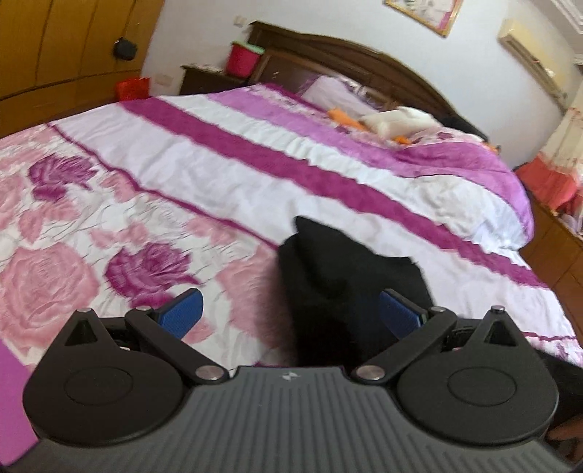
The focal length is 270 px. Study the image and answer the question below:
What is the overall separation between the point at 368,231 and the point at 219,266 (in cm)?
29.1

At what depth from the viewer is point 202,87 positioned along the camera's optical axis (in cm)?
163.8

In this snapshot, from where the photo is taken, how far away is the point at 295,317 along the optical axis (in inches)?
9.81

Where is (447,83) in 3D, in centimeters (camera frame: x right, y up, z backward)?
(125.8, 117.2, -170.7)

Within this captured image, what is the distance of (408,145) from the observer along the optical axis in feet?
3.889

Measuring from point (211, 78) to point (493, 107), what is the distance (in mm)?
2289

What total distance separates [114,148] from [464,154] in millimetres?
1303

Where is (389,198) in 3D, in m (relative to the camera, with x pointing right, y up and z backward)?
(0.257, 0.080, -0.680)

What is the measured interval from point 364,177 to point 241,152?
347mm

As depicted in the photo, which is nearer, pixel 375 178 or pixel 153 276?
pixel 153 276

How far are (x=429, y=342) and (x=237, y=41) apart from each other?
83.32 inches

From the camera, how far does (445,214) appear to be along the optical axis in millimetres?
734

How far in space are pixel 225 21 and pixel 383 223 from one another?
7.118 feet

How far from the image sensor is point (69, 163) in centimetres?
30.1

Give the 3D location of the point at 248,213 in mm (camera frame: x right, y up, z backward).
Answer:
(-60, 21, -378)

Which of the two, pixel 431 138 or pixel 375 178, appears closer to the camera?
pixel 375 178

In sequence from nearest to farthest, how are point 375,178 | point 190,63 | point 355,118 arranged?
point 375,178, point 355,118, point 190,63

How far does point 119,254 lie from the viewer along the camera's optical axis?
238 mm

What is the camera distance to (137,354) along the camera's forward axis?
0.060 m

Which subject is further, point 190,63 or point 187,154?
point 190,63

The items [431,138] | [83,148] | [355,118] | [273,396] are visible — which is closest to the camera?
[273,396]

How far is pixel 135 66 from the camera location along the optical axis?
1773mm

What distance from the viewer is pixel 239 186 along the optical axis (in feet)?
1.414
